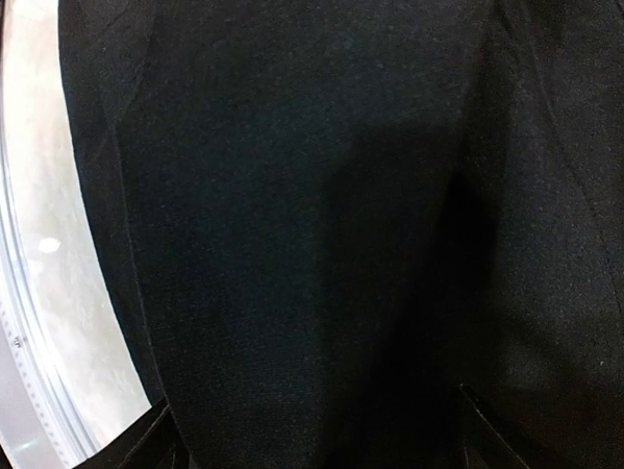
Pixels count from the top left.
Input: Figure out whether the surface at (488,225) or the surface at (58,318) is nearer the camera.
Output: surface at (488,225)
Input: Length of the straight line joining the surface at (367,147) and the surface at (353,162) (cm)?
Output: 0.6
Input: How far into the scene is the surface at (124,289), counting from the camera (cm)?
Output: 14.7
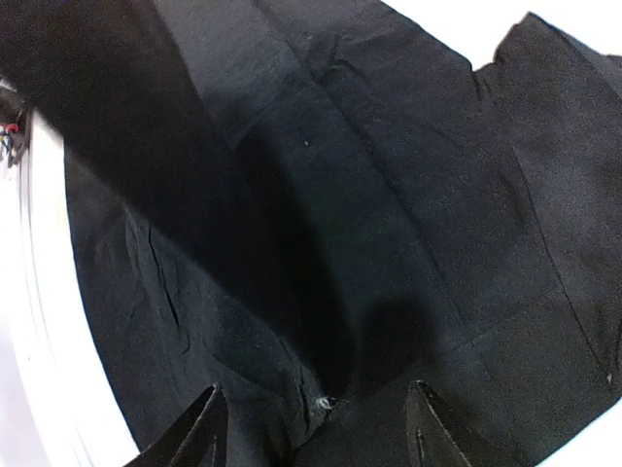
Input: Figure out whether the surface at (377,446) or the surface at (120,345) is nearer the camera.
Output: surface at (377,446)
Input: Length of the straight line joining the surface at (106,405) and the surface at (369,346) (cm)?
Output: 25.3
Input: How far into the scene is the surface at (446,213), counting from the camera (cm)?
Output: 17.3
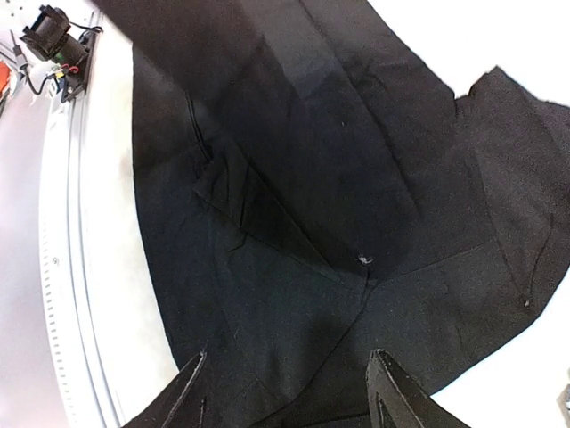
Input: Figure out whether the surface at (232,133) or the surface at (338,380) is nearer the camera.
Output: surface at (338,380)
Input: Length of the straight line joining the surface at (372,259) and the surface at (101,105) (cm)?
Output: 45.0
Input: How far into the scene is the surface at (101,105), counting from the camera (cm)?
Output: 40.1
